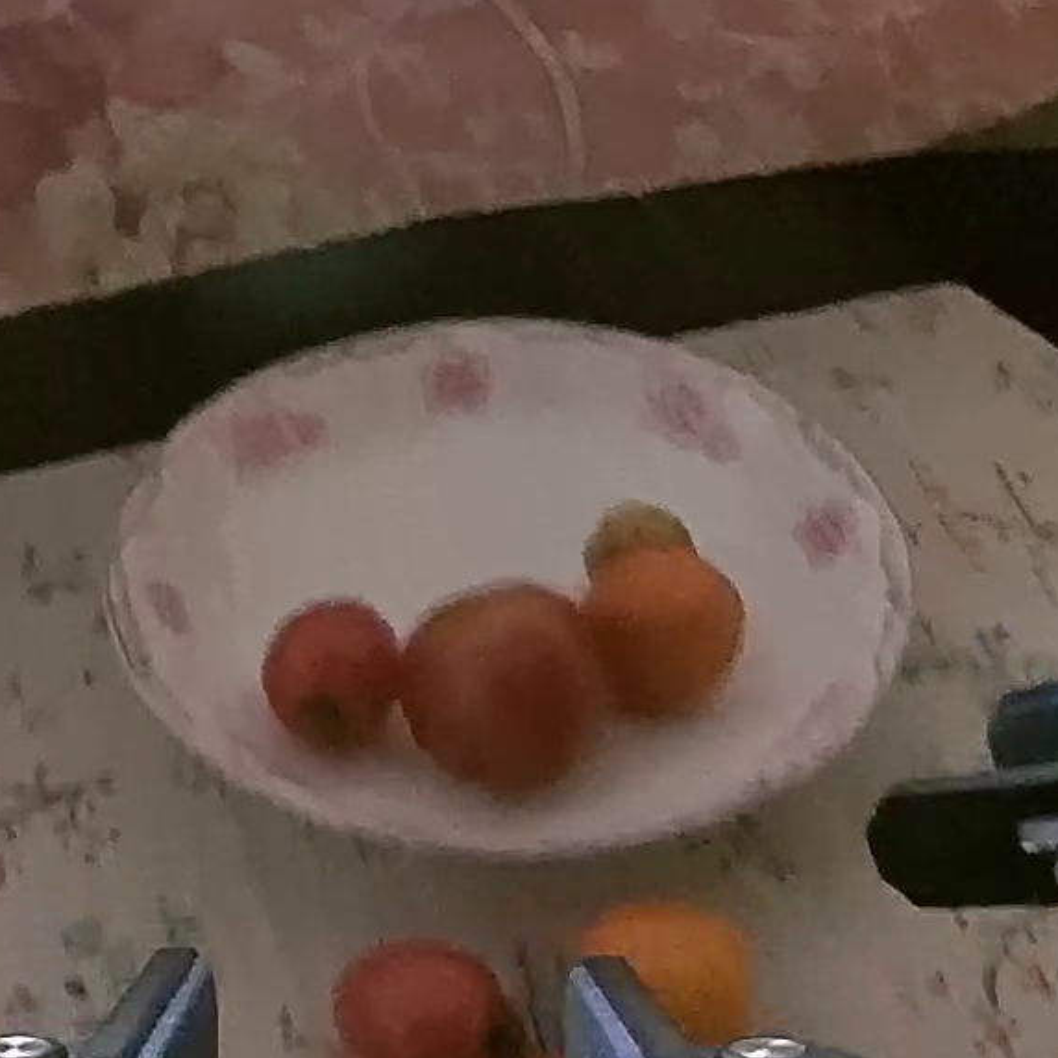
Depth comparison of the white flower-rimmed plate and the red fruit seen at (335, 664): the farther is the white flower-rimmed plate.
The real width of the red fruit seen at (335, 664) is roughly 2.8 centimetres.
